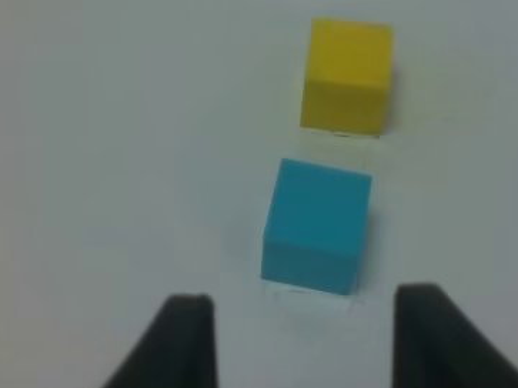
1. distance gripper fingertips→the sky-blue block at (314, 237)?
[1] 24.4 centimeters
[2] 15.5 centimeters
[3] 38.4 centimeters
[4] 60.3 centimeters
[1]
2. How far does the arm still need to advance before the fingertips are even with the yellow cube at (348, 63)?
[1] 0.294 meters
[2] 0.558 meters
[1]
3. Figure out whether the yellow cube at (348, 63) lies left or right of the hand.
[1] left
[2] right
[2]
